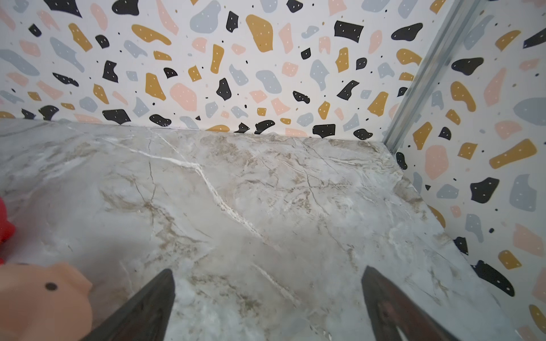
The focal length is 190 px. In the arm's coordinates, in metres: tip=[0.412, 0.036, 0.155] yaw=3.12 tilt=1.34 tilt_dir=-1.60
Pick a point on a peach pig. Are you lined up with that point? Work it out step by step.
Peach pig: pixel (41, 297)
Going straight down, the gripper lands: below the picture
Gap right in the picture ≈ -0.154 m
Gap up in the picture ≈ 0.006 m
Picture right, in the arm's axes = (cos(yaw), sin(yaw)) = (cos(3.12), sin(3.12)) = (-1.000, 0.022)
Picture up, in the arm's axes = (-sin(yaw), cos(yaw)) = (-0.022, -1.000)
Move = gap right × picture right + gap up × picture up = -0.154 × (-1.000, 0.022) + 0.006 × (-0.022, -1.000) = (0.154, -0.009) m
Target = tip + move = (0.412, 0.036) + (0.154, -0.009) = (0.566, 0.027) m
Length of the move = √(0.154² + (-0.009)²) = 0.154 m
Lined up (within 0.02 m)? 0.154 ≥ 0.02, so no
